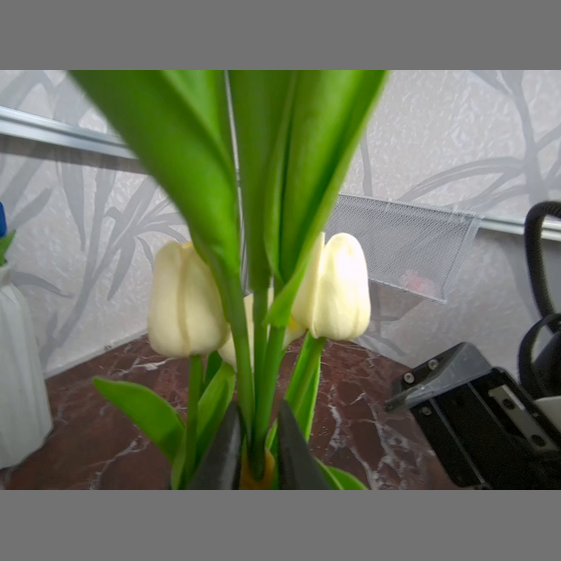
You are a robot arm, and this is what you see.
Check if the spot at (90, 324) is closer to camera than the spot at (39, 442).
Nope.
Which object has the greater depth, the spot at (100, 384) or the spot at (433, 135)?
spot at (433, 135)
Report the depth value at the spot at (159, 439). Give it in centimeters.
10.3
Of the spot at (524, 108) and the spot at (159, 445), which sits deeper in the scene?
spot at (524, 108)
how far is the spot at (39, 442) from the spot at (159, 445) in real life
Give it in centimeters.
35.7
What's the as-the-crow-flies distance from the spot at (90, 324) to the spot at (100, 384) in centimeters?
49.8
